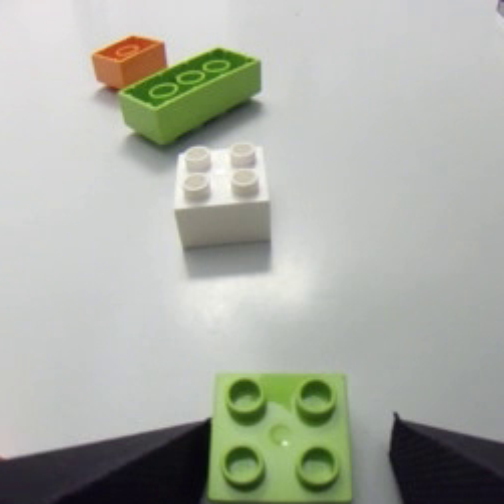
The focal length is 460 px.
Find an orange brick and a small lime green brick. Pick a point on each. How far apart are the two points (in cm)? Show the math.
Orange brick: pixel (129, 61), depth ~ 20.4 cm
Small lime green brick: pixel (282, 424), depth ~ 10.0 cm
Offset across the image ~ 17.9 cm
Depth offset = 20.4 - 10.0 = 10.4 cm
Straight-line distance = sqrt(offset across the image**2 + depth offset**2) = sqrt(17.9**2 + 10.4**2) = 20.7 cm
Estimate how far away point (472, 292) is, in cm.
14.7
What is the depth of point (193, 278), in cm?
14.7
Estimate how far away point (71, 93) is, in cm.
22.8
